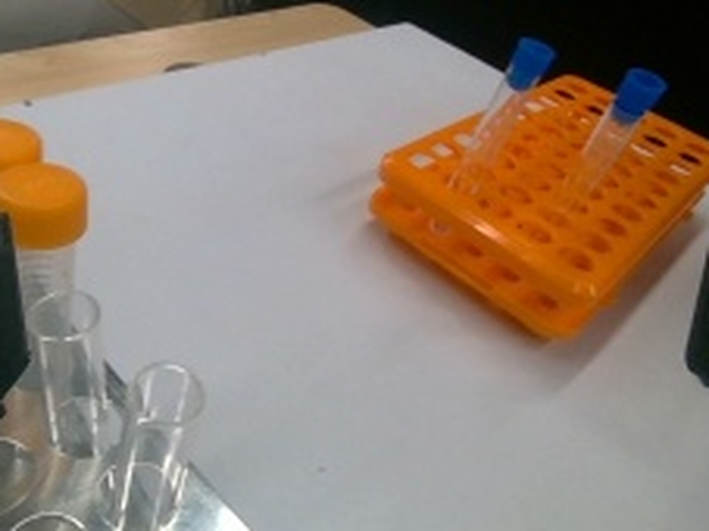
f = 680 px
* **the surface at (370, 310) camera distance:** 335 millimetres.
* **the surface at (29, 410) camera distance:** 157 millimetres.
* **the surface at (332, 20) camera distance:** 676 millimetres.
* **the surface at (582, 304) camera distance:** 316 millimetres.
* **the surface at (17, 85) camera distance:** 436 millimetres.
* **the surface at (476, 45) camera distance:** 1303 millimetres.
